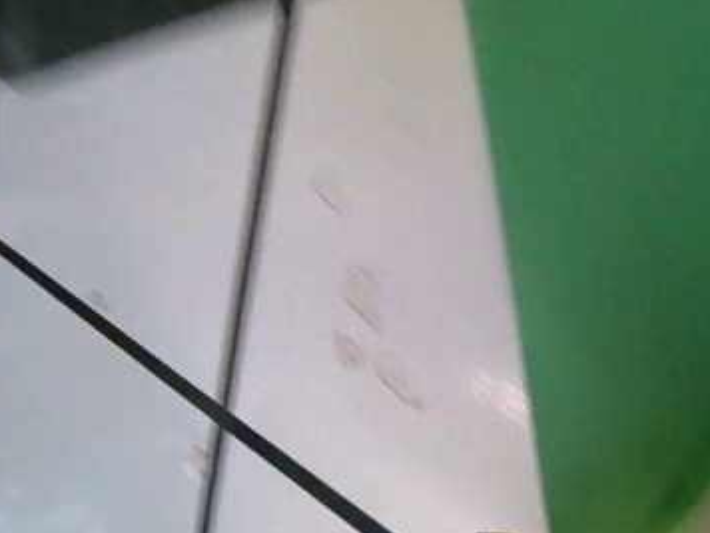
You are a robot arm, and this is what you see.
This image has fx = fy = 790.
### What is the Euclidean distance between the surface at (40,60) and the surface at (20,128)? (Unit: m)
Close to 0.127 m.

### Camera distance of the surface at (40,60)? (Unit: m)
Close to 0.077 m.

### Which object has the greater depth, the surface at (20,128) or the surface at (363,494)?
The surface at (20,128) is the farther one.

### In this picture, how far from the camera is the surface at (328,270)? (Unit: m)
0.129 m or so.

